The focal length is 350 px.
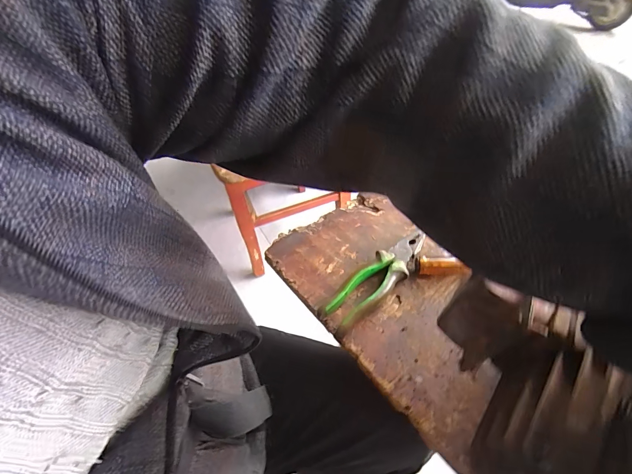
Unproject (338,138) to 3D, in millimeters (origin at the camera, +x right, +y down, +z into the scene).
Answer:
(13, -56, 197)

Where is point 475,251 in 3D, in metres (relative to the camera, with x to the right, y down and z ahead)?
(0.085, 0.008, 0.187)

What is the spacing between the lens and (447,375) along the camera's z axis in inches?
14.63

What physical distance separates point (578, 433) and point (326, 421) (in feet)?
1.017

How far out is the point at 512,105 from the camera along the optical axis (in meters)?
0.149

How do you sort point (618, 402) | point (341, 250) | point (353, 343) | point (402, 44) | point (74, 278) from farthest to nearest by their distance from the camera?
point (341, 250) > point (353, 343) > point (618, 402) > point (402, 44) > point (74, 278)

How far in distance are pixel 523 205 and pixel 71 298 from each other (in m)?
0.194

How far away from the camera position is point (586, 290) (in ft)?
0.490

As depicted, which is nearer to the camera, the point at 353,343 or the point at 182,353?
the point at 182,353

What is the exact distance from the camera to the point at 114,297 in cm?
14.8

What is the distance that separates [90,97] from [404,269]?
1.230 ft

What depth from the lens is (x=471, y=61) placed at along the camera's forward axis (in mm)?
154

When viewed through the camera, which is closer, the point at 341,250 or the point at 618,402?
the point at 618,402

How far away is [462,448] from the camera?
0.323 meters

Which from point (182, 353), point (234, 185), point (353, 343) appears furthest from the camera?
point (234, 185)

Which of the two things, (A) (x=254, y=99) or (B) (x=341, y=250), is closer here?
(A) (x=254, y=99)

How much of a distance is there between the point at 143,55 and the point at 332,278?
35.1 cm

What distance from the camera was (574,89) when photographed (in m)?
0.143

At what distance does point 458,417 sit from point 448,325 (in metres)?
0.116

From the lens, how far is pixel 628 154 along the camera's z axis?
13.6 cm

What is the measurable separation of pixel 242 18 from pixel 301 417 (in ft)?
1.410

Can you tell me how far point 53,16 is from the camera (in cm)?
14.3

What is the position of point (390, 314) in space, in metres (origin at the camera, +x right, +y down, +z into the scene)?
(0.091, 0.095, 0.428)
